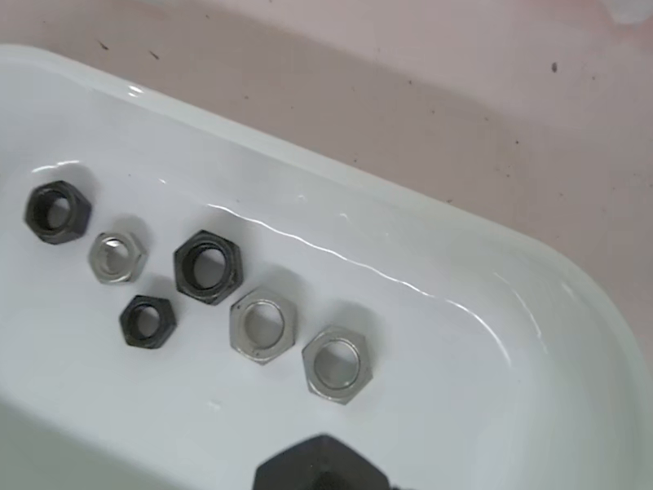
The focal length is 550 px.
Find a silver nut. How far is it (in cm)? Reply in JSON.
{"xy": [339, 377], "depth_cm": 20.6}
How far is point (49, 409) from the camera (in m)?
0.208
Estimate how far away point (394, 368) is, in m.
0.207
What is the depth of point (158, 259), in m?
0.216
